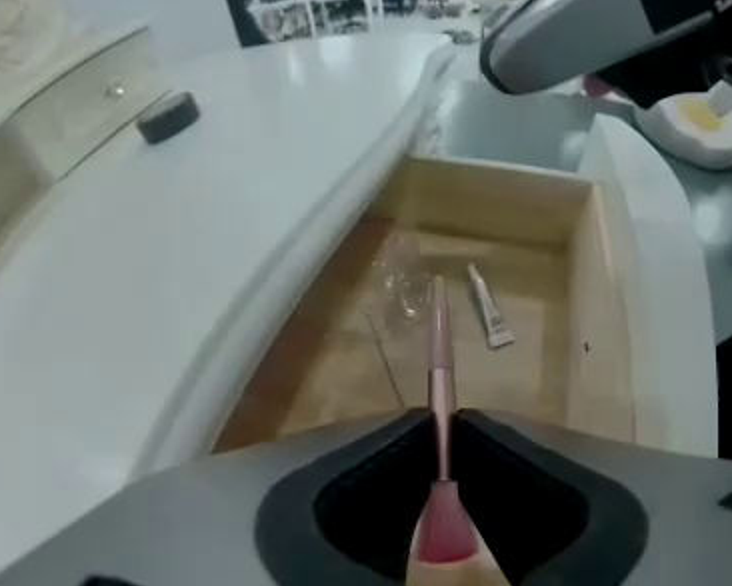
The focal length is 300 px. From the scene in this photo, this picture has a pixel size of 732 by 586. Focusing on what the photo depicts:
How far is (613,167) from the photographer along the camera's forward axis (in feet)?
0.510

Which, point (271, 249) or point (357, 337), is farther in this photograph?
point (357, 337)

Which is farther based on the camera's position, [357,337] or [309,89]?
[357,337]

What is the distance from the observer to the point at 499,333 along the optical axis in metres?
0.212

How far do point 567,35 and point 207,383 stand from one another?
6.07 inches

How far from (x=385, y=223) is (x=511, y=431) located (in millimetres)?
255

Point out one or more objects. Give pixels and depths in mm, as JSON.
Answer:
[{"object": "slim pink stick", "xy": [437, 357], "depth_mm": 127}, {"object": "small tube", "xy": [491, 305], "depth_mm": 221}, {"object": "open drawer", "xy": [487, 209], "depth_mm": 241}]

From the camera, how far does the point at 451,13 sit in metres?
3.406

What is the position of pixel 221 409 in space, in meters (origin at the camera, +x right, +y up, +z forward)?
(-0.047, -0.037, 0.094)

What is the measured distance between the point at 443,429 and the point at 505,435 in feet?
0.095

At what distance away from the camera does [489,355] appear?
0.682 feet

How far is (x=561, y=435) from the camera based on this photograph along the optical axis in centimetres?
7.4

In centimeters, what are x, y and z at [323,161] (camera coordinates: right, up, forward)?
(-2.2, 6.1, 13.5)

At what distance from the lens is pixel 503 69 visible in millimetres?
78

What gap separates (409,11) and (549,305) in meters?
5.819

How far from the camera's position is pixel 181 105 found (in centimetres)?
19.2

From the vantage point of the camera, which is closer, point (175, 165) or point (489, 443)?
point (489, 443)

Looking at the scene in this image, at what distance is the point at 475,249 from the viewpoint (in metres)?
0.257
